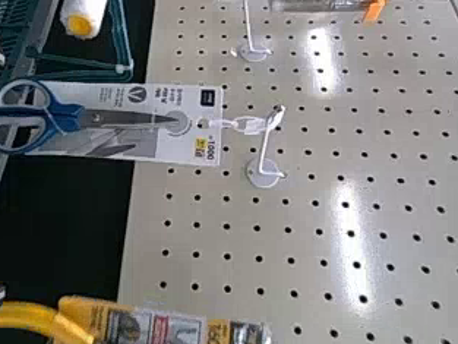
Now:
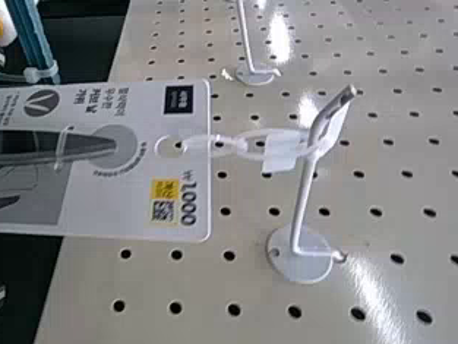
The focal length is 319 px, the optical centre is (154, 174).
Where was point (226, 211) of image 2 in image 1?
[226, 148]
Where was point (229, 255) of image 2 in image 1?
[226, 173]
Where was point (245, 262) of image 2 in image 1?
[234, 176]
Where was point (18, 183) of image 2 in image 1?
[133, 138]
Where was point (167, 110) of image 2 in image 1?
[202, 103]
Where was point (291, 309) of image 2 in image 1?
[254, 198]
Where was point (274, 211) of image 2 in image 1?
[253, 149]
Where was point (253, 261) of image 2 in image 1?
[239, 176]
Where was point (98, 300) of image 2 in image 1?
[157, 192]
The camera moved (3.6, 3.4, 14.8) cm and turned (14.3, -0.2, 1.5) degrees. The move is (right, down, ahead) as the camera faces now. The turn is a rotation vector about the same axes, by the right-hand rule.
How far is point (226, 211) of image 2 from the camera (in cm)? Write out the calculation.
Match in image 1: (226, 148)
Lens distortion: small
With the camera's turn undone = (226, 148) rotated by (-14.3, 0.2, -1.5) degrees = (228, 226)
Disparity in y = 226 - 211 = 15 px
Pixels from centre = 226 - 174 = 52 px
Depth = (focal length * move down - pixels from centre * move ahead) / disparity = (319 * 3.4 - 52 * 14.8) / 15 = (1084.6 - 769.6) / 15 = 315 / 15 = 21.0 cm
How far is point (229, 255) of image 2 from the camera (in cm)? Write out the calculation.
Match in image 1: (226, 173)
Lens distortion: small
With the camera's turn undone = (226, 173) rotated by (-14.3, 0.2, -1.5) degrees = (230, 252)
Disparity in y = 252 - 255 = -3 px, too small to triangulate
Estimated depth ~ 18.0 cm
